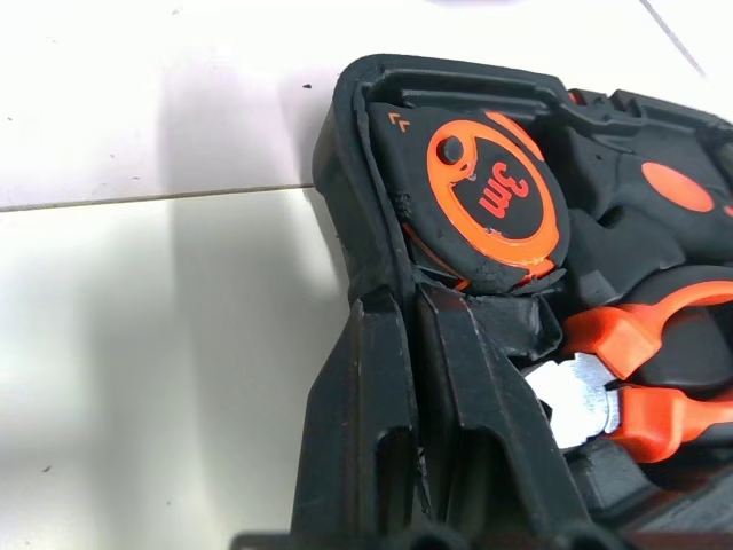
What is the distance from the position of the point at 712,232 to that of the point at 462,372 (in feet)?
0.40

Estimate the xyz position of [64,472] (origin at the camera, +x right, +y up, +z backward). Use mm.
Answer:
(-61, -39, -90)

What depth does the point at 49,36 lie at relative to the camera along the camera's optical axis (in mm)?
124

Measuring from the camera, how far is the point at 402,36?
0.564ft

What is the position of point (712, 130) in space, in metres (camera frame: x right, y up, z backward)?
(0.133, 0.057, -0.171)

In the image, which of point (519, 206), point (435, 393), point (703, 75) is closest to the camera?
point (435, 393)

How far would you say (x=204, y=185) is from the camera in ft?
0.41

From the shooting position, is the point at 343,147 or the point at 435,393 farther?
the point at 343,147

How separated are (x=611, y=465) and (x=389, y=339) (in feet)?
0.22

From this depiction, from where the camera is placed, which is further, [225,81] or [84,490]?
[225,81]

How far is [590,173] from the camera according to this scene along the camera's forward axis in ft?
0.44

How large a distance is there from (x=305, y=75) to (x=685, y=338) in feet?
0.46

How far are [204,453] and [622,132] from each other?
159mm

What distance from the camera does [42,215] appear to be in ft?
0.35

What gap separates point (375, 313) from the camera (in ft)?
0.25

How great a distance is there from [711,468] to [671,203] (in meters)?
0.08

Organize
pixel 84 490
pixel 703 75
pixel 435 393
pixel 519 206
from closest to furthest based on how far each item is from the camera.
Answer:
pixel 435 393, pixel 84 490, pixel 519 206, pixel 703 75

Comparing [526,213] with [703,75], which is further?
[703,75]

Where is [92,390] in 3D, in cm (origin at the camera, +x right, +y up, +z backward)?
(-5.9, -2.4, -9.7)

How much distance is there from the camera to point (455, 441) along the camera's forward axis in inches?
2.40

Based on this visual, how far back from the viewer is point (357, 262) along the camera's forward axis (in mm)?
102

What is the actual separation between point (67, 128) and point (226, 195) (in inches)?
1.70

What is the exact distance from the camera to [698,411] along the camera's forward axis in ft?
0.35
